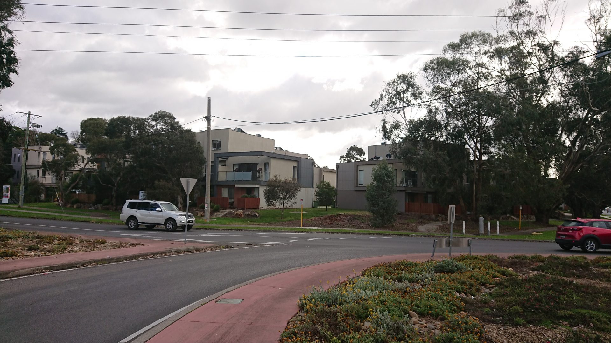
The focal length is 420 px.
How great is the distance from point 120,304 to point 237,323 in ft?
9.03

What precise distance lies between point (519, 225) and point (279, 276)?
3348 centimetres

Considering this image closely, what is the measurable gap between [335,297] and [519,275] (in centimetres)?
556

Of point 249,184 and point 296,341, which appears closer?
point 296,341

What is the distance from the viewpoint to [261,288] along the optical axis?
9141mm

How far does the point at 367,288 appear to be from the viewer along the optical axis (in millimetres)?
7828

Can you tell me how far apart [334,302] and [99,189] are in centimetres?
5237

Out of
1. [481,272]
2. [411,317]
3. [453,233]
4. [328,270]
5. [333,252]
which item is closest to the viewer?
[411,317]

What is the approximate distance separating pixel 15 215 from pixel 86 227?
14187mm

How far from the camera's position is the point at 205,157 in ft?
161

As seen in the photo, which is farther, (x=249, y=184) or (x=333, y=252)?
(x=249, y=184)

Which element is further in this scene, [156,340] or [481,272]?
[481,272]

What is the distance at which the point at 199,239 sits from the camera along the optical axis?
2027 cm

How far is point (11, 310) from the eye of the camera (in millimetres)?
7180

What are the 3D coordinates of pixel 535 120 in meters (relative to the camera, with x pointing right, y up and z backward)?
(20.33, 4.55, -36.91)

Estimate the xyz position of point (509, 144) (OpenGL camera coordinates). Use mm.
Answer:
(18635, 2480, -38031)

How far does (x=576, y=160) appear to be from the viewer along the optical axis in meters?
42.0

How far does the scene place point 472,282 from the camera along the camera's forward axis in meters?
8.80

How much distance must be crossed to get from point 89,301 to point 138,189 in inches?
1639

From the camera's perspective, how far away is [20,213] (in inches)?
1452

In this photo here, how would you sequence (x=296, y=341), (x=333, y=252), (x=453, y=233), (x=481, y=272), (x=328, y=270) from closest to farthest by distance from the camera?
1. (x=296, y=341)
2. (x=481, y=272)
3. (x=328, y=270)
4. (x=333, y=252)
5. (x=453, y=233)

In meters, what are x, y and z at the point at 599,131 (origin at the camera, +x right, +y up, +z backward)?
(28.34, 3.86, -40.28)

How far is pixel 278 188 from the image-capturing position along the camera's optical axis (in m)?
36.1
